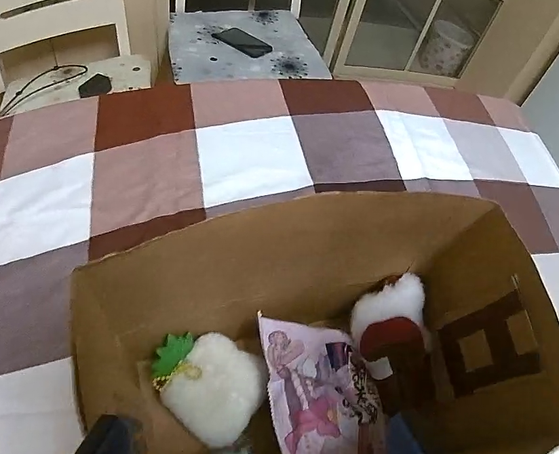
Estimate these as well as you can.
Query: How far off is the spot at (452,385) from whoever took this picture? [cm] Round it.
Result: 27cm
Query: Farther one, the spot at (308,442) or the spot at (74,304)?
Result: The spot at (308,442)
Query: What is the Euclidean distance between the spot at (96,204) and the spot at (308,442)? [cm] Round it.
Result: 28cm
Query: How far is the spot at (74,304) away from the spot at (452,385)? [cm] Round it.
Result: 25cm
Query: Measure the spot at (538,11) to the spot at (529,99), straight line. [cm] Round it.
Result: 40cm
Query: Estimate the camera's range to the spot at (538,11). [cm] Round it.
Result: 127cm
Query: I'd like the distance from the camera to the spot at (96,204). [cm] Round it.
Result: 36cm
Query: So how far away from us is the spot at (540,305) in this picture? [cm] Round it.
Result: 20cm
